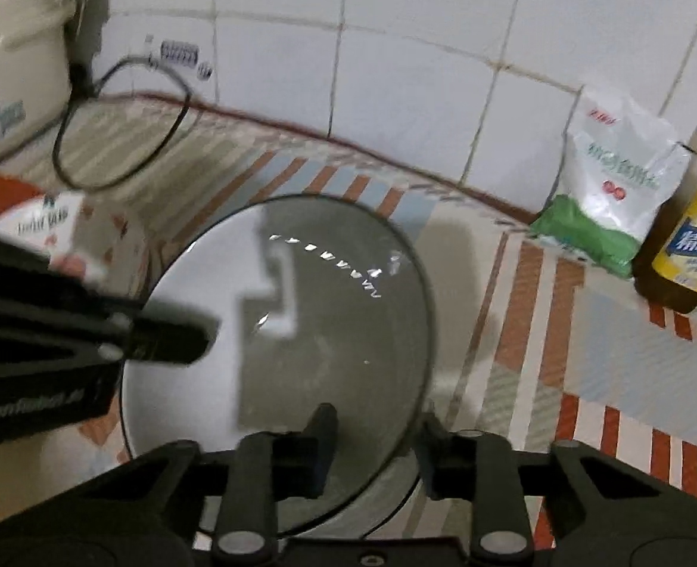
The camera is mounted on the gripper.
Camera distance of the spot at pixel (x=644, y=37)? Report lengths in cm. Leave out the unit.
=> 26.2
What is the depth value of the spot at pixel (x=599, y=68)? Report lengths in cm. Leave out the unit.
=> 30.1
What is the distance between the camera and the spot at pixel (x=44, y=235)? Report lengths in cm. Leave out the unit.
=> 29.9
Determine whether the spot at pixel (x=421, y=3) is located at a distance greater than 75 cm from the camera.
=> nope
